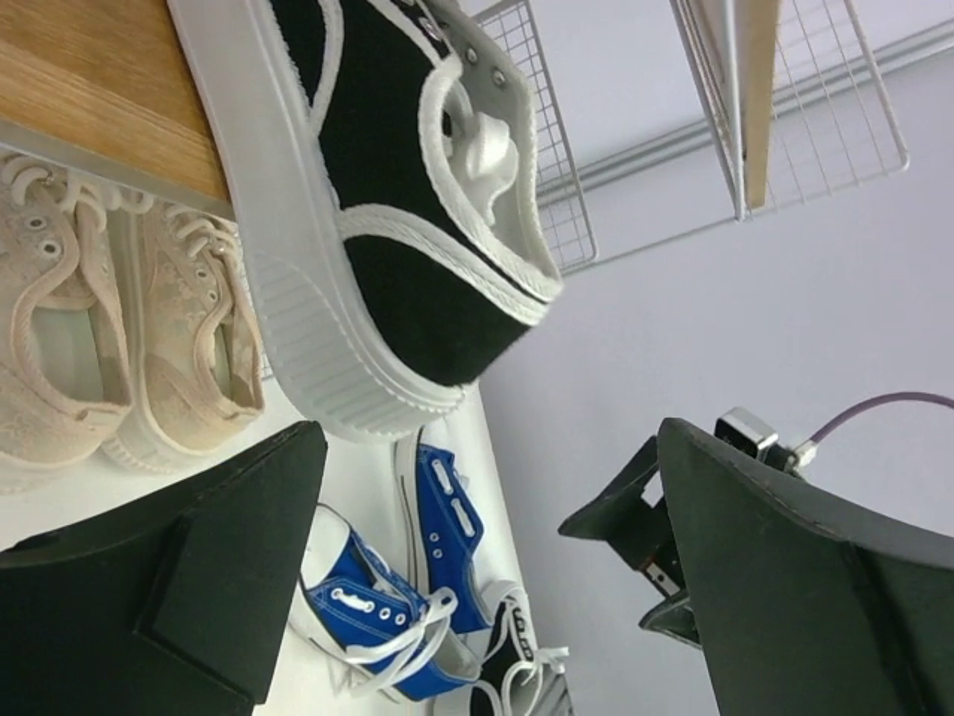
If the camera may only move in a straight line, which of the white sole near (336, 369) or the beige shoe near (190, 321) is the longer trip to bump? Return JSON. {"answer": "the beige shoe"}
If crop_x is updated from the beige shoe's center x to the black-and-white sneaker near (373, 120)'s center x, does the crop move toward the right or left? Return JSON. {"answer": "right"}
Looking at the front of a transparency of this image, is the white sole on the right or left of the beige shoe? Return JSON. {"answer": "right"}
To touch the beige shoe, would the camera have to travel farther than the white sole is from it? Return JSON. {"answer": "yes"}
